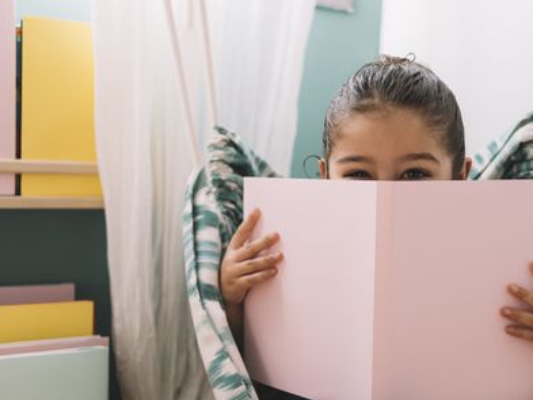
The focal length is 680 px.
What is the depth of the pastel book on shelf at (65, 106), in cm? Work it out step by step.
Edge pixels: (60, 20), (59, 196)
Real span ≈ 23.2 cm
Apparent span = sqrt((60 - 59)^2 + (196 - 20)^2) = 176 px
Distance = focal length * real span / apparent span = 680 * 23.2 / 176 = 89.6 cm
